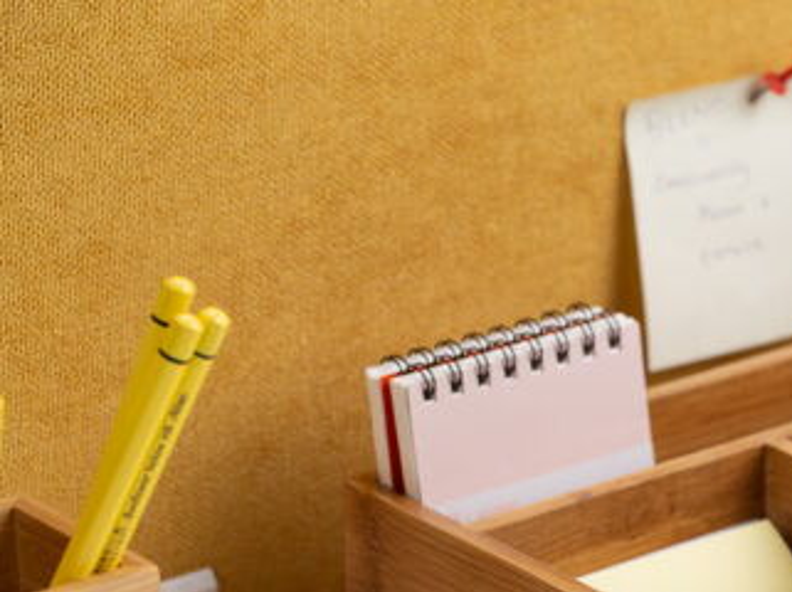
Input: From the camera's point of view, which is nearer: the white note paper located at [738, 215] or the notebook spiral binding located at [509, 346]?
Output: notebook spiral binding
Input: When you look at this picture and think about how far things are from the camera, which would you say is nearer, the spot at [6, 566] or the spot at [726, 423]?
Output: spot at [6, 566]
Input: Under 50 cm from the camera, the yellow pen located at [129, 447]? (yes/no)
Output: no
Input: I'd like the distance from the camera to the spiral notepad located at [511, 413]. Report lengths in centimetres.
Output: 96.5
Input: how far between the notebook spiral binding located at [509, 346] and the yellow pen located at [129, 447]
Report lengths in centimetres.
Output: 15.1
Input: Is the separation between the spot at [245, 378] and the camera under 200 cm? (yes/no)
Output: yes
Input: what is distance between the white note paper located at [738, 215] and the spiral notepad located at [511, 413]
Report lengths in centimetres.
Output: 17.5
Input: Please report the distance between the lens and the spot at [605, 460]. Report lengths in centimetres.
Output: 99.3
